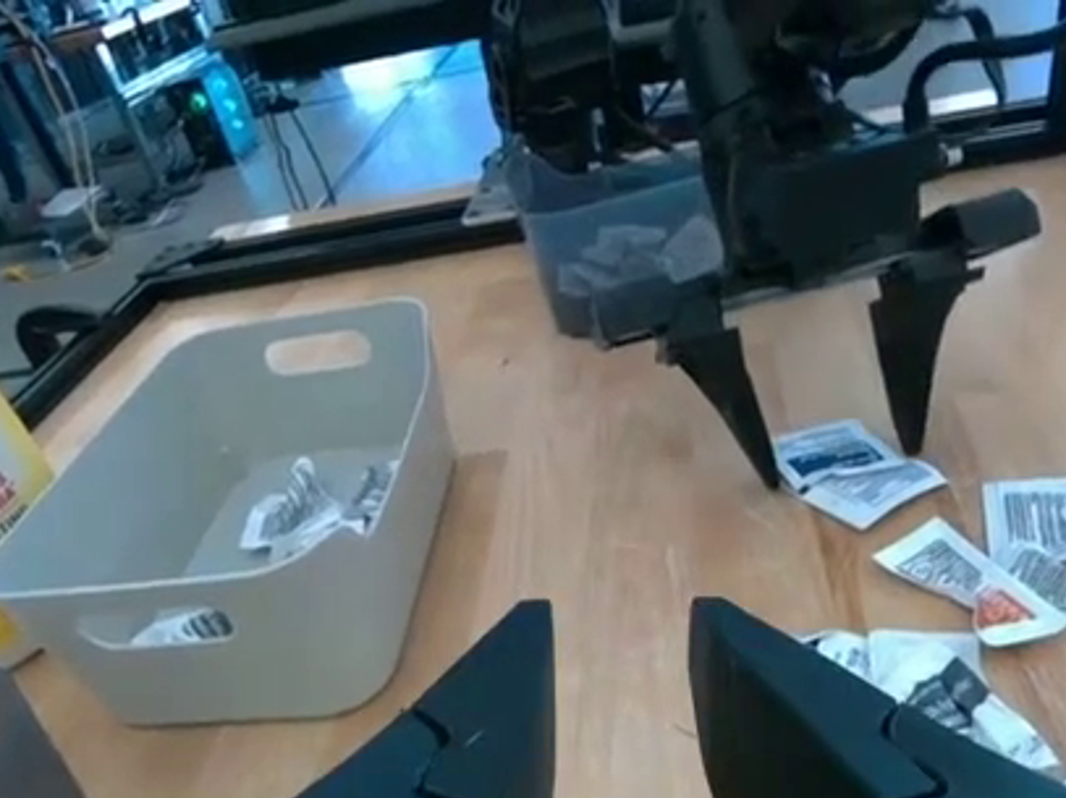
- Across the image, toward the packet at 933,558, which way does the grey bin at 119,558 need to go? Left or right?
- Right.
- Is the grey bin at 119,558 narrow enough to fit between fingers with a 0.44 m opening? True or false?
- True.
